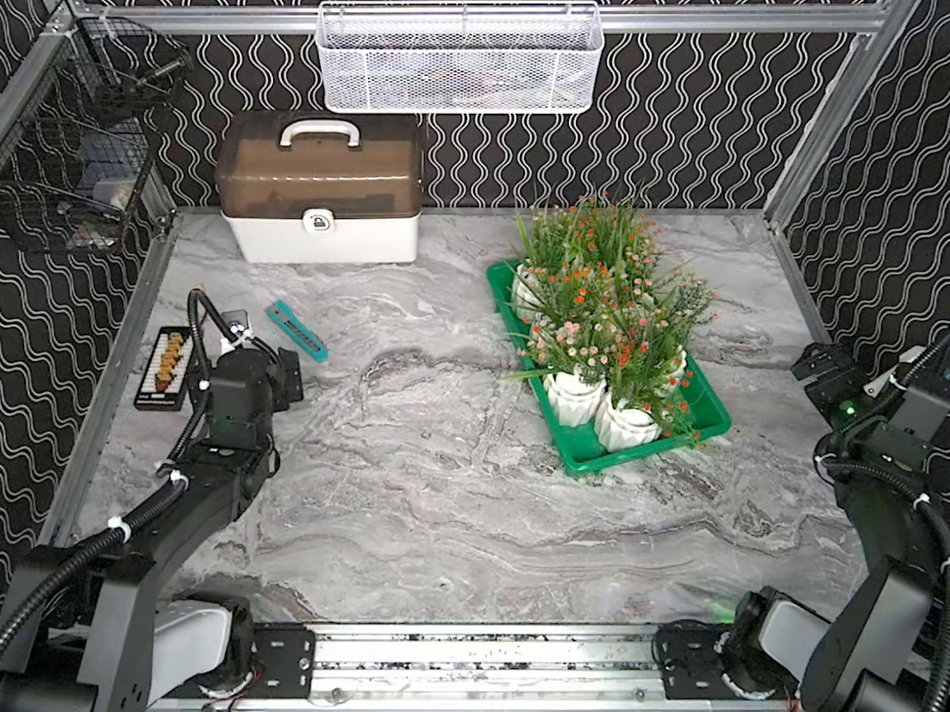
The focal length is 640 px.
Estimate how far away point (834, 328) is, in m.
1.09
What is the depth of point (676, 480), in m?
0.90
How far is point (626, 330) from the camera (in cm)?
93.1
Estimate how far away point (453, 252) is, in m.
1.16
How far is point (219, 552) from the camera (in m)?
0.84
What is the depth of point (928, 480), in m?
0.61
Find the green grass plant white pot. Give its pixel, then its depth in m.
(551, 247), 1.005 m
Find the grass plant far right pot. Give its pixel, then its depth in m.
(641, 398), 0.885 m
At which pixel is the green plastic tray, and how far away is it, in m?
(699, 411), 0.950 m
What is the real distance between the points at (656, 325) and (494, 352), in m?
0.26
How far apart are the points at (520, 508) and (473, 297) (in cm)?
36.5
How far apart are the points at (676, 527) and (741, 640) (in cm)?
18.1
